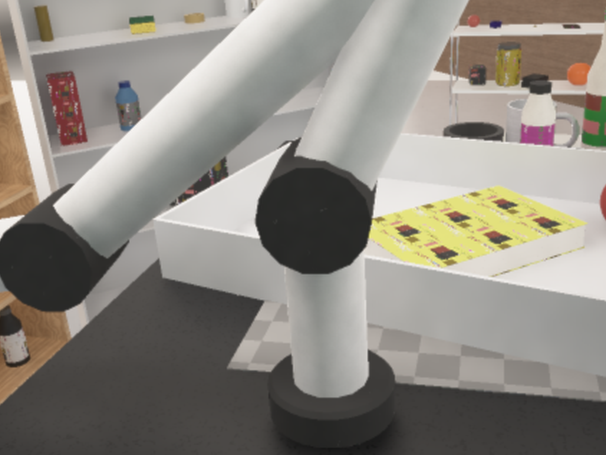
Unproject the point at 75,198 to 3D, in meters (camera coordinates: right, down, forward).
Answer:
(-0.176, -0.022, 0.557)

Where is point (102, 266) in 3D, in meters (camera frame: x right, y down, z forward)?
(-0.163, 0.032, 0.585)

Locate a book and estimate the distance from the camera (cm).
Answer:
(477, 233), 83.1 cm

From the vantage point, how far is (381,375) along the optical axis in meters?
0.585

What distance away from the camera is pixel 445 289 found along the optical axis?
0.668m

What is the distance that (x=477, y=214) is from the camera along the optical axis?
34.66 inches

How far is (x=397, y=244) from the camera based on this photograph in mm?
817

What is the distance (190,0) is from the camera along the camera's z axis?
76.48 inches

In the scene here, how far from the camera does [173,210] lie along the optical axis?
0.849 metres

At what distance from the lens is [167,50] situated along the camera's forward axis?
1.959 m

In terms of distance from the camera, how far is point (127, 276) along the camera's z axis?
6.963 feet

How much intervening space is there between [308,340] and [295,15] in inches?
9.33
